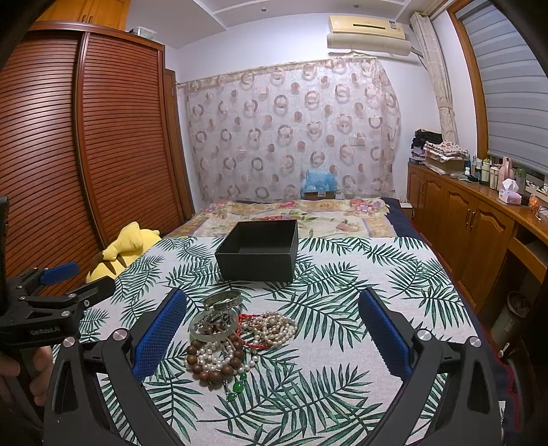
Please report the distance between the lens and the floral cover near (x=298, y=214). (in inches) 55.2 inches
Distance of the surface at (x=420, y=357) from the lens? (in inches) 2.0 inches
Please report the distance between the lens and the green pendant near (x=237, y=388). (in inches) 7.2 inches
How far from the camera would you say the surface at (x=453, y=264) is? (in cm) 110.4 centimetres
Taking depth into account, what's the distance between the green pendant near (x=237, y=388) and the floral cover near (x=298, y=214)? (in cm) 126.8 centimetres
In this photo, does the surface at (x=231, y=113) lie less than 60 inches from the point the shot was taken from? no
